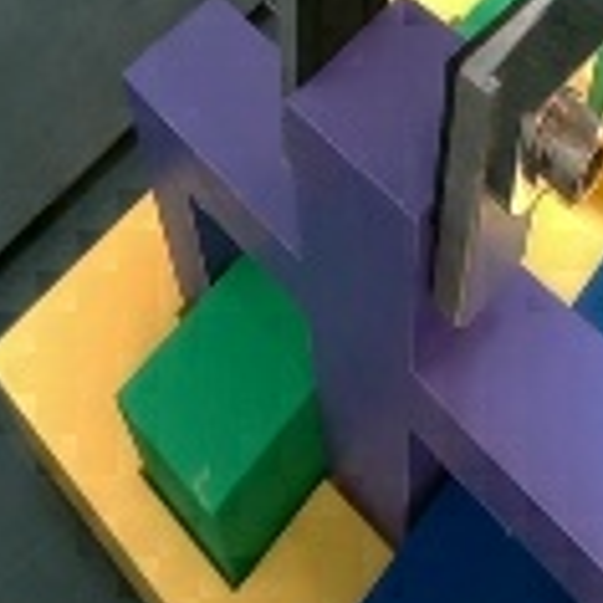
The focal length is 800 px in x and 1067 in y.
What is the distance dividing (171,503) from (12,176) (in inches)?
6.22

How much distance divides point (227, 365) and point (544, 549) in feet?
0.286

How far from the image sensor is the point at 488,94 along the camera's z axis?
10.8cm

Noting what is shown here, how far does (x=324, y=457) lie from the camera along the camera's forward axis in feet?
0.701

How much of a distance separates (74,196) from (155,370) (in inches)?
6.48

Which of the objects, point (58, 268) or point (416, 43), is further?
point (58, 268)

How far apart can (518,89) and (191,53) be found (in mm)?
107

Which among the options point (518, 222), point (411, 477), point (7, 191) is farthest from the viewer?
point (7, 191)

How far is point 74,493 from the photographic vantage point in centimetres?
24.3

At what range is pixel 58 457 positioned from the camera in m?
0.227

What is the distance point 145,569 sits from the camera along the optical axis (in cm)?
20.9

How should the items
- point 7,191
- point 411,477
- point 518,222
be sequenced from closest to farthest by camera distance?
point 518,222, point 411,477, point 7,191

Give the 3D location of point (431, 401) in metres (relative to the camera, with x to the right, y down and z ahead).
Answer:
(0.025, 0.014, 0.152)

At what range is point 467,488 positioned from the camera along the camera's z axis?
0.159m

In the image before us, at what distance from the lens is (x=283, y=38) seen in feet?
0.458

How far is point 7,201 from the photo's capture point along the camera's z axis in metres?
0.328

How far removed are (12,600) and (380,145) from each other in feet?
0.639

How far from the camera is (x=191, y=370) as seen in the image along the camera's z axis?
201 mm

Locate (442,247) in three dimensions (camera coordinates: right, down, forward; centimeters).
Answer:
(2.3, -0.6, 12.8)

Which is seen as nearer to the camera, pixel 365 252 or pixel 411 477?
pixel 365 252

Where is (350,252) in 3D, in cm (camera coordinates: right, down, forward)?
(0.9, -0.7, 14.9)

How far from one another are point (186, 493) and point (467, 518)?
0.219ft
